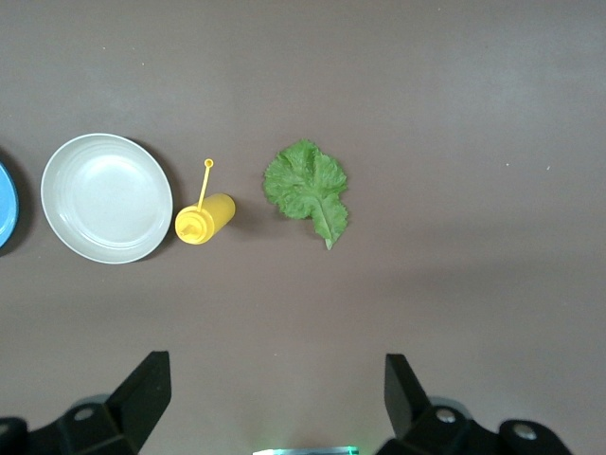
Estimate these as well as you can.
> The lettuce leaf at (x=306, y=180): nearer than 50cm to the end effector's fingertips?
yes
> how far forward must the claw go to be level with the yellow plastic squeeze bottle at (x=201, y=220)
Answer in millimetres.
273mm
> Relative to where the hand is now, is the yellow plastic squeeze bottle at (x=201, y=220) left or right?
left
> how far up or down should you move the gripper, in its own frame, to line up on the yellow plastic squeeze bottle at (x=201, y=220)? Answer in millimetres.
up: 39mm
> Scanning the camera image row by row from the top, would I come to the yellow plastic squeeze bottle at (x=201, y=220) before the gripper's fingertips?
yes
